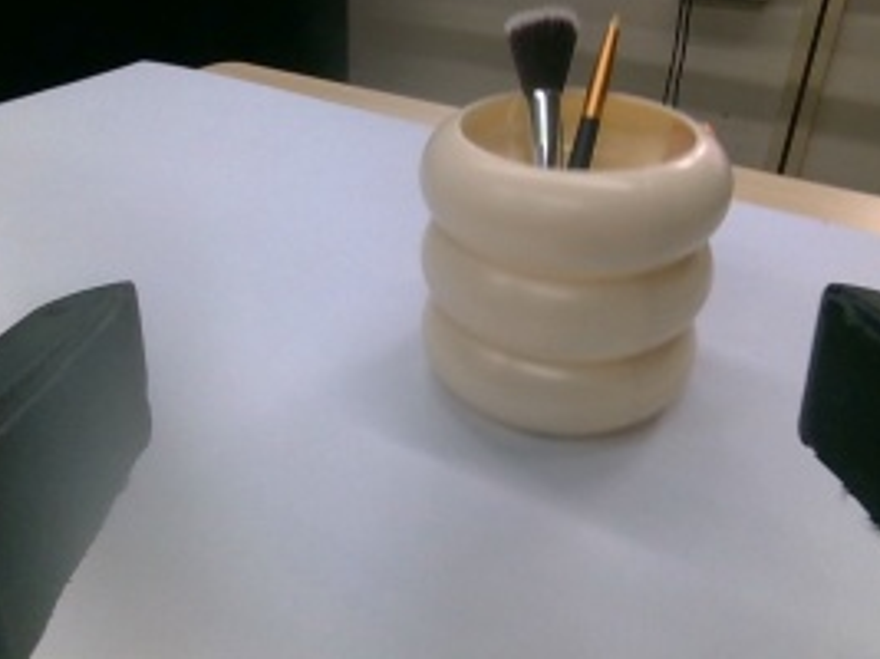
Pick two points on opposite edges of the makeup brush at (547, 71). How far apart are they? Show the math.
Actual span ≈ 4.8 cm
Edges: (538, 12), (559, 142)
Apparent span = sqrt((559 - 538)^2 + (142 - 12)^2) = 132 px
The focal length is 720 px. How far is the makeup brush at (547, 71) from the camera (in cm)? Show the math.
Distance from the camera = focal length * actual span / apparent span = 720 * 4.8 / 132 = 26.2 cm
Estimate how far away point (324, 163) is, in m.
0.467
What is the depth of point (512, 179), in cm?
21.1
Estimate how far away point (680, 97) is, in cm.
147.5
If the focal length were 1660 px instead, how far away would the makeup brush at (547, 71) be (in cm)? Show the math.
Distance from the camera = focal length * actual span / apparent span = 1660 * 4.8 / 132 = 60.4 cm
